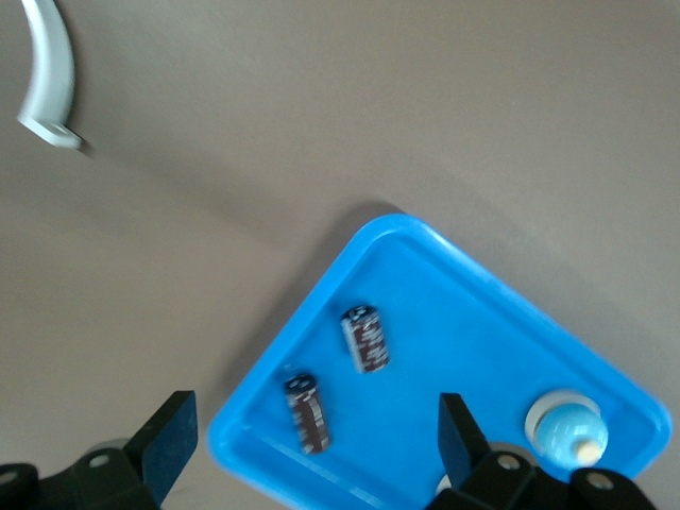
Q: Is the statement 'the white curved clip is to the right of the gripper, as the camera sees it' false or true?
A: False.
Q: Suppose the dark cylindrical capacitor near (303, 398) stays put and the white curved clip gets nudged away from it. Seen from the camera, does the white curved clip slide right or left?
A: Left.
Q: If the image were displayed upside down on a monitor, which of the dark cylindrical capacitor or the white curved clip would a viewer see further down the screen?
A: The white curved clip.
